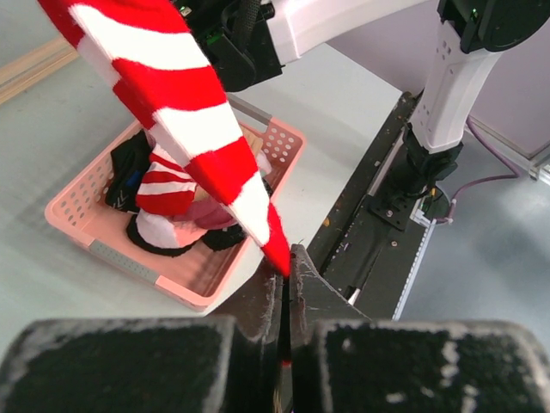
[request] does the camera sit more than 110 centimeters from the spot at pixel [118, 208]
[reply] no
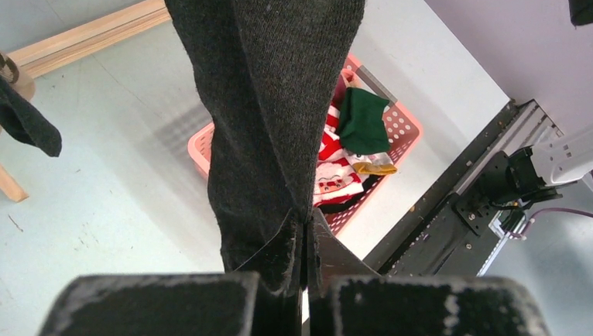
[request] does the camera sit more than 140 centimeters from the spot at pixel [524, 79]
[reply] no
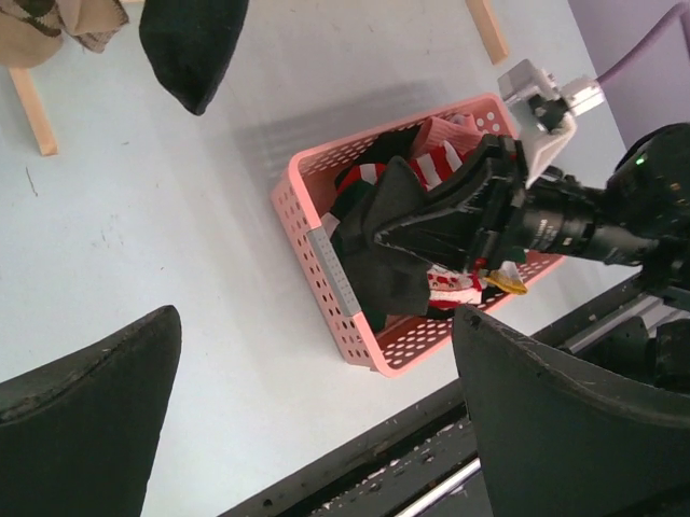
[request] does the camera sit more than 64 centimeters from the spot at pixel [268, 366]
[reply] no
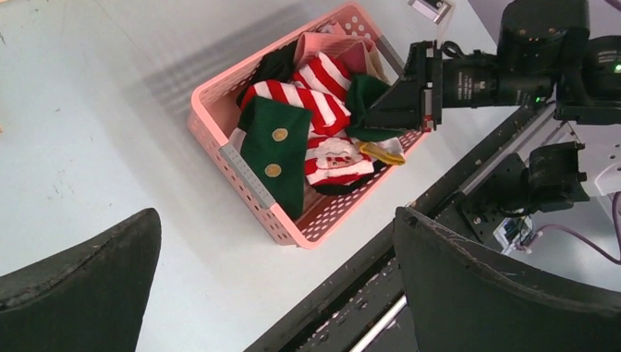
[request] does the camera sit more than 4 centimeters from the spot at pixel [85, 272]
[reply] yes
